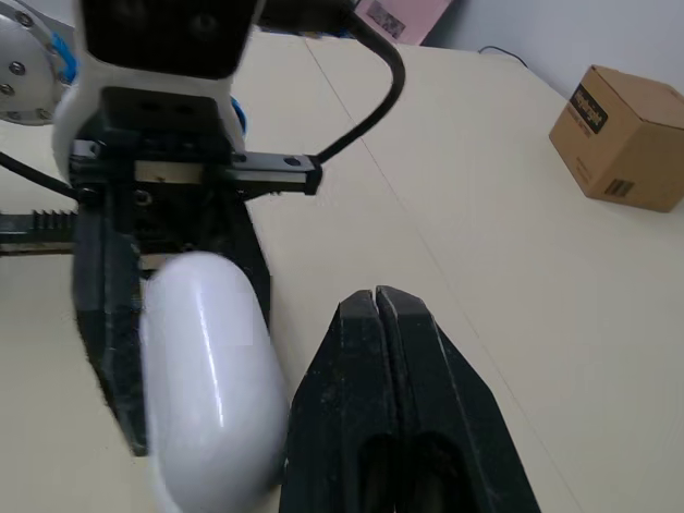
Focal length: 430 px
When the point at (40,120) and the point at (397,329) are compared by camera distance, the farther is the point at (40,120).
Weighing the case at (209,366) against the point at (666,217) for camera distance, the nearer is the case at (209,366).
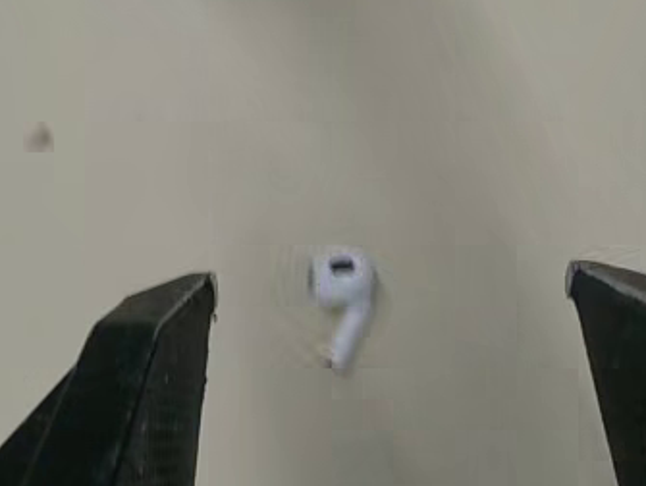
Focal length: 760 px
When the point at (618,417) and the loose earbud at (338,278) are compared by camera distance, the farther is the loose earbud at (338,278).
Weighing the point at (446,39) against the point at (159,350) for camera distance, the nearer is the point at (159,350).
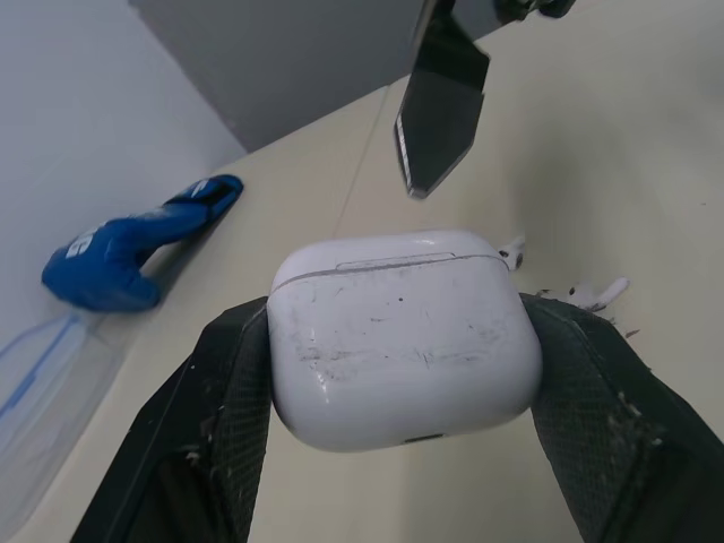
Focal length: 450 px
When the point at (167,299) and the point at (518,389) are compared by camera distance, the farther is the point at (167,299).
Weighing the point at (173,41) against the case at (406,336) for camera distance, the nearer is the case at (406,336).
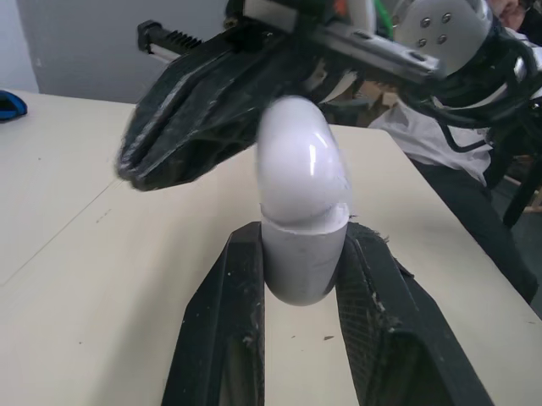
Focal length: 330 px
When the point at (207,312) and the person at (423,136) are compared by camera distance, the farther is the person at (423,136).
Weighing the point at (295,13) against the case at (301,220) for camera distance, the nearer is the case at (301,220).
